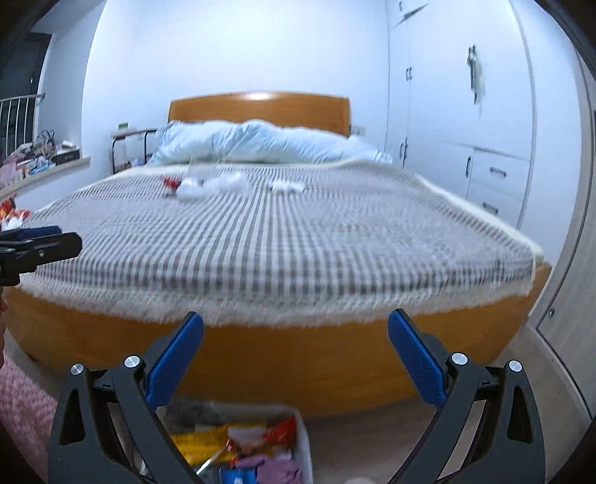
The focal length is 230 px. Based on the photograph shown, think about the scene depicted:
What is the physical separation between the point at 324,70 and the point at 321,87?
20.7 cm

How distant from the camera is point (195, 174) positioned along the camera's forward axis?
801 millimetres

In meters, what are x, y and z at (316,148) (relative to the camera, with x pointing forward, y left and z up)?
(1.009, -0.096, 0.463)

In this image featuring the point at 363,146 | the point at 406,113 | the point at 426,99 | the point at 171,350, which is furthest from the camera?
the point at 406,113

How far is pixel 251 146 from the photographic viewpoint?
3.380ft

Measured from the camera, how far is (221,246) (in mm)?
257

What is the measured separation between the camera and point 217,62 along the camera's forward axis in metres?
1.599

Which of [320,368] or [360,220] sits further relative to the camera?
[360,220]

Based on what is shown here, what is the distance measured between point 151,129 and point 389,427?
2.448 m

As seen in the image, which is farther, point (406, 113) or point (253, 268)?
point (406, 113)

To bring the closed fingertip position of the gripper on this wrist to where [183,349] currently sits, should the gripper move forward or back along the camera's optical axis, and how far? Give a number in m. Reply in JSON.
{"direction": "back", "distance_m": 0.046}

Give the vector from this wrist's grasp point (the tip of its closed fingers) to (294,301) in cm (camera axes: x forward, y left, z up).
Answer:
(9.9, 0.3, -1.8)

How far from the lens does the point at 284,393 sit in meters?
0.308

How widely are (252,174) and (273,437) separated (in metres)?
0.749

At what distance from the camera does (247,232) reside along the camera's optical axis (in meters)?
0.295

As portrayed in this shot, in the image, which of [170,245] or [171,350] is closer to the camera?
[171,350]

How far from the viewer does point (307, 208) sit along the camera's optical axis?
42.1cm

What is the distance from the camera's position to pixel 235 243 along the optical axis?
265 millimetres

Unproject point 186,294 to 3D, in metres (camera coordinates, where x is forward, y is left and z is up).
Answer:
(0.217, 0.114, -0.050)

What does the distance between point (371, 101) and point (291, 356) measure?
2.442 meters

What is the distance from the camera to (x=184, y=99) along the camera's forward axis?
5.532 ft

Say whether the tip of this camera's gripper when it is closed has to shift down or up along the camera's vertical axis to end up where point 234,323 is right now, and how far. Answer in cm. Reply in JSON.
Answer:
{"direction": "down", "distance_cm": 4.5}

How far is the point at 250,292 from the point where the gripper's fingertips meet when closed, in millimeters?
106

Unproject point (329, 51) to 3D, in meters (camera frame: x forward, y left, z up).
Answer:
(1.652, -0.327, 1.952)

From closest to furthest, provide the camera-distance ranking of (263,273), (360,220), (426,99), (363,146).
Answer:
(263,273), (360,220), (363,146), (426,99)

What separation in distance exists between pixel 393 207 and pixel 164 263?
17.94 inches

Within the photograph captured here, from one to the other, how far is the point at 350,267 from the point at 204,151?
1227 millimetres
